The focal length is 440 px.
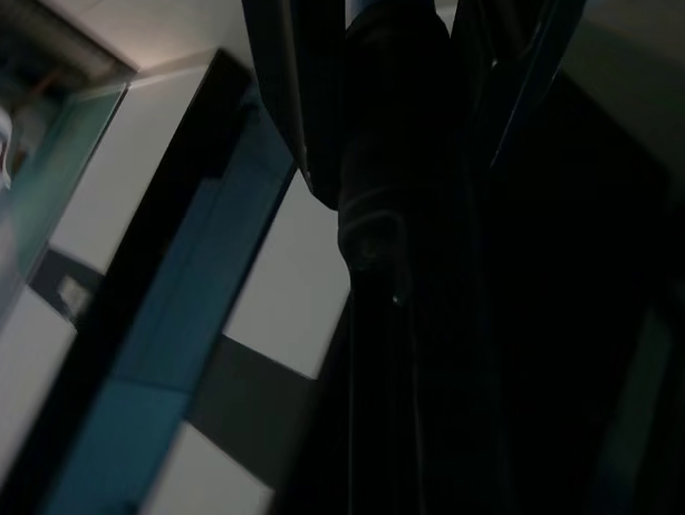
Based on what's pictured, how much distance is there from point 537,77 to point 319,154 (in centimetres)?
3.6

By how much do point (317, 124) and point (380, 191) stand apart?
0.02 m

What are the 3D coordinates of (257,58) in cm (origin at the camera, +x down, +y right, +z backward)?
(-3.0, -1.3, -6.5)

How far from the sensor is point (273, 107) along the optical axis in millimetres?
70

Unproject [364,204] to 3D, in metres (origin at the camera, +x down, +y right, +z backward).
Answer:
(-0.008, 0.003, -0.065)

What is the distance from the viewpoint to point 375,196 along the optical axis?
64mm

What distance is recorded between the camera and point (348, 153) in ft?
0.24

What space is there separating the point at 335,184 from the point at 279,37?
0.085 ft

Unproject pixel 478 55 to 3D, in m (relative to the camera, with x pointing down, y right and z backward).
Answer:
(-0.033, 0.022, -0.070)

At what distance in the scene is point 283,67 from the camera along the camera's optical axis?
0.07 meters

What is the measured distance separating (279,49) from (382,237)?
31 millimetres

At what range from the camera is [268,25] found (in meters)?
0.06

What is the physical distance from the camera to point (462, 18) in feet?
0.25

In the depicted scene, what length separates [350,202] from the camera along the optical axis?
6.7 centimetres

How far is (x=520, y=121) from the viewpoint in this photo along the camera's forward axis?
71mm

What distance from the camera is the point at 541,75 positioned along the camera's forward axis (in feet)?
0.21
